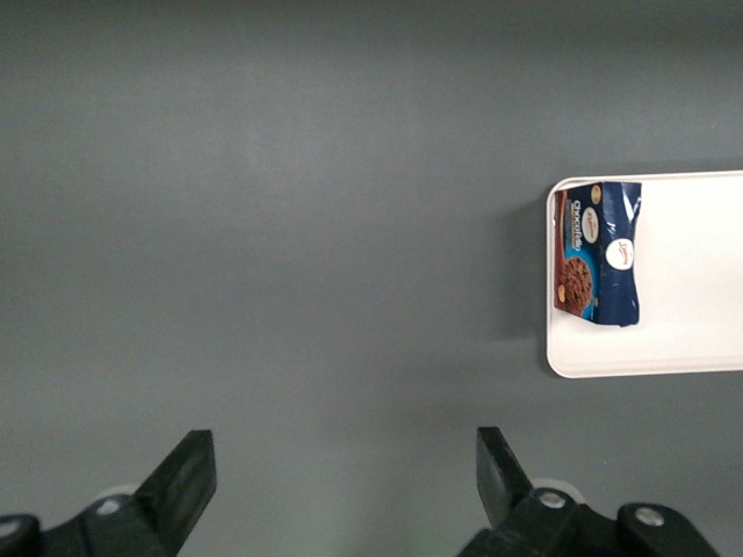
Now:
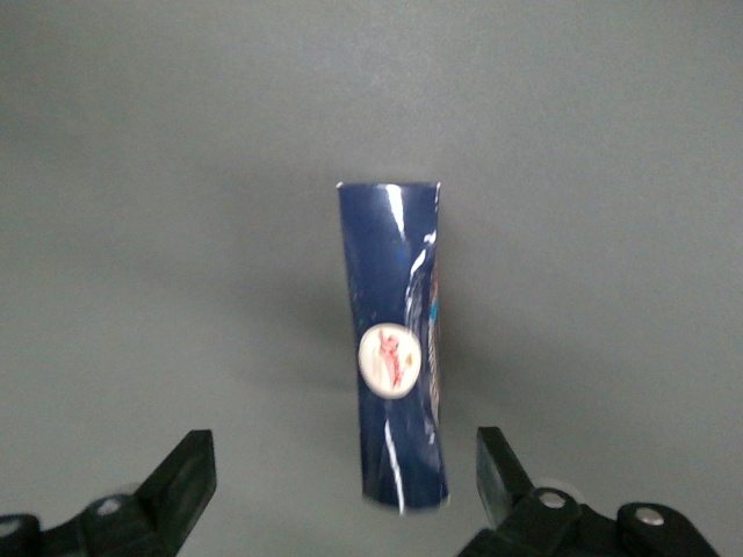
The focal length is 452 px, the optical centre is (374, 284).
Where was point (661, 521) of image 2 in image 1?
on the gripper
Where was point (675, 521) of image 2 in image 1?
on the gripper
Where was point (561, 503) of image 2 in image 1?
on the gripper
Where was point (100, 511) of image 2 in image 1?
on the gripper
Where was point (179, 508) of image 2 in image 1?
on the gripper
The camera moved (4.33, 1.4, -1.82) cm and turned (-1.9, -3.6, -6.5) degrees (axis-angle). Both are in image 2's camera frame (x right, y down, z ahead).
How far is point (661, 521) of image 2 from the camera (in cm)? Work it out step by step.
Same point in image 1: it moves with the camera, so can't triangulate
Depth ~ 9.2 cm
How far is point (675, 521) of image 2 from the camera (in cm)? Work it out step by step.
Same point in image 1: it moves with the camera, so can't triangulate
Depth ~ 9.2 cm
